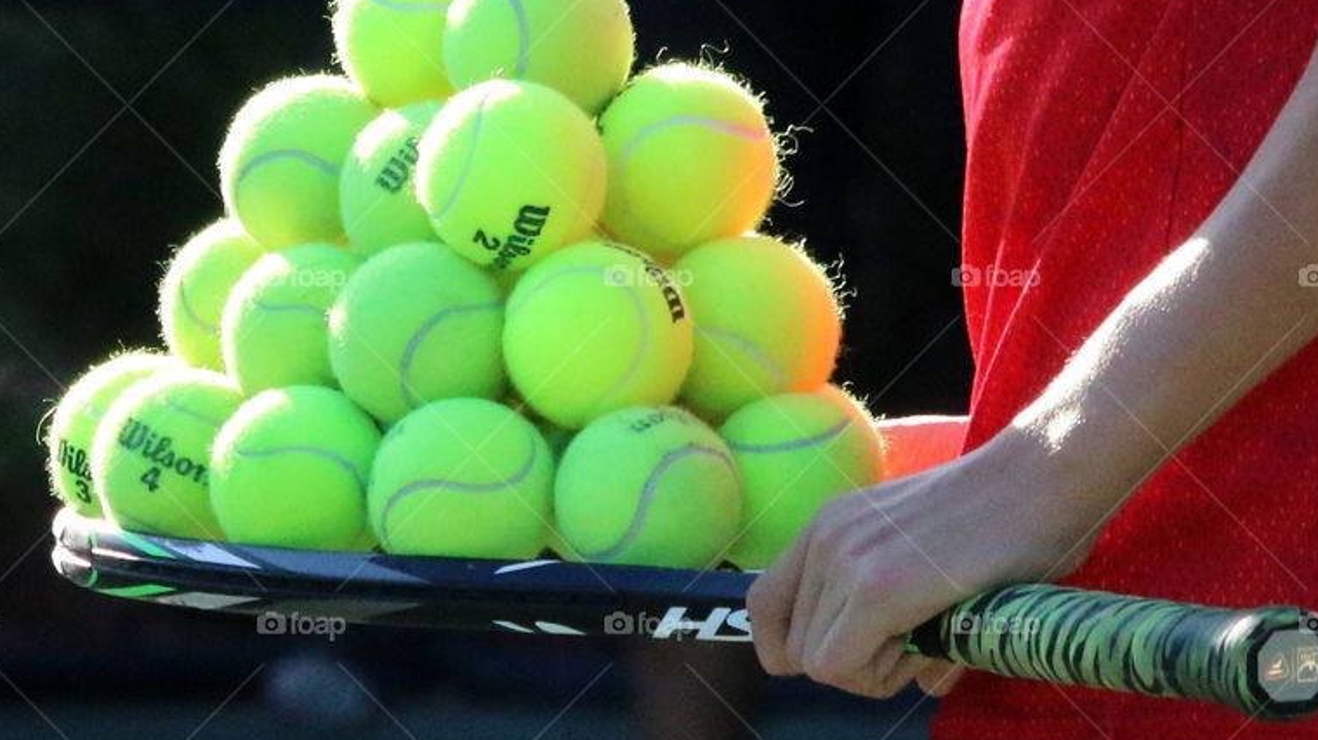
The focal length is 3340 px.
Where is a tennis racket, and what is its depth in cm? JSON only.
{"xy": [714, 612], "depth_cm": 112.7}
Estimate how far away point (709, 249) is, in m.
1.36
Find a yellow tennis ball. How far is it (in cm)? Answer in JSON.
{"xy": [540, 26], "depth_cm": 135.8}
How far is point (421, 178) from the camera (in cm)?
132.0
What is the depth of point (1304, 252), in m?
1.00
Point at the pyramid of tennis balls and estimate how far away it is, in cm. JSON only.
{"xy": [480, 299], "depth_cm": 134.5}
